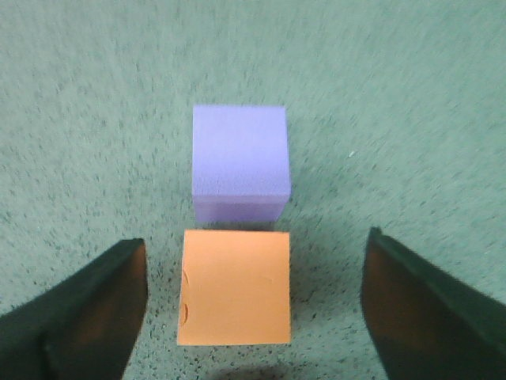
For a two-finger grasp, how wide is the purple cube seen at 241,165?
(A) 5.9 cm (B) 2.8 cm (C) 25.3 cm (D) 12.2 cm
(A)
